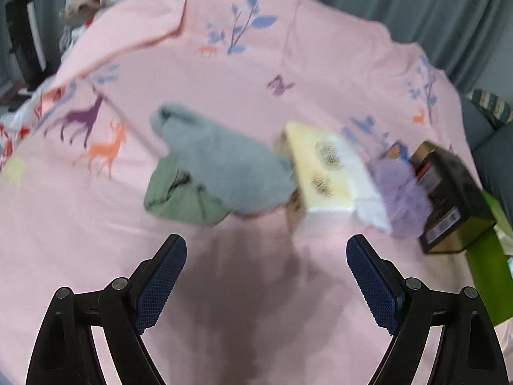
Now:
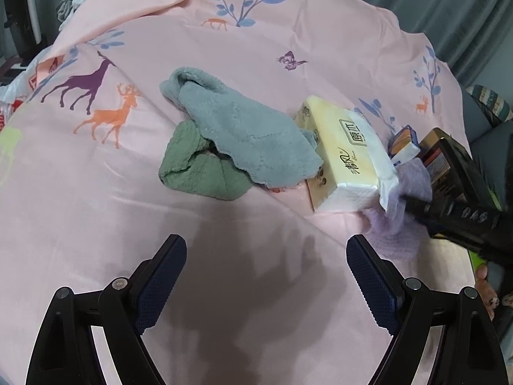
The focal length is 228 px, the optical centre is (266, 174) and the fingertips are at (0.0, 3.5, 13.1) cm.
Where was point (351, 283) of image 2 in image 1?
[341, 294]
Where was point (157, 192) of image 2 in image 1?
[144, 219]
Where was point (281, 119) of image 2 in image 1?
[256, 148]
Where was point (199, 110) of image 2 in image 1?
[179, 143]
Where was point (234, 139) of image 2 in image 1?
[210, 169]
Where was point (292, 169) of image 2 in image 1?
[264, 196]
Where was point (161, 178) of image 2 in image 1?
[146, 207]
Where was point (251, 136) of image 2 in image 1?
[225, 167]
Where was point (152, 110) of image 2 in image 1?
[140, 143]
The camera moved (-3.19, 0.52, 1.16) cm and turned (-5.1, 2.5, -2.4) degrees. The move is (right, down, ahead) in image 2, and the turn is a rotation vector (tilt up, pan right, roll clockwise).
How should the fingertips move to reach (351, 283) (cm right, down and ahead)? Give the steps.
In image 1: (341, 294)
Lens distortion: too large to triangulate
Depth by eye: about 17.7 cm
Right of the camera: about 7.6 cm
Down from the camera: about 9.8 cm
From the fingertips = (right, down, depth) - fingertips = (7.6, 9.8, 17.7) - (0.0, 3.5, 13.1) = (7.6, 6.3, 4.6) cm
Is that point where the fingertips would close? no
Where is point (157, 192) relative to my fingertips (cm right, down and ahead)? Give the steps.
In image 1: (144, 219)
Lens distortion: too large to triangulate
Depth by eye: about 16.5 cm
Right of the camera: about -8.6 cm
Down from the camera: about 1.4 cm
From the fingertips = (right, down, depth) - fingertips = (-8.6, 1.4, 16.5) - (0.0, 3.5, 13.1) = (-8.6, -2.1, 3.4) cm
Is that point where the fingertips would close? no
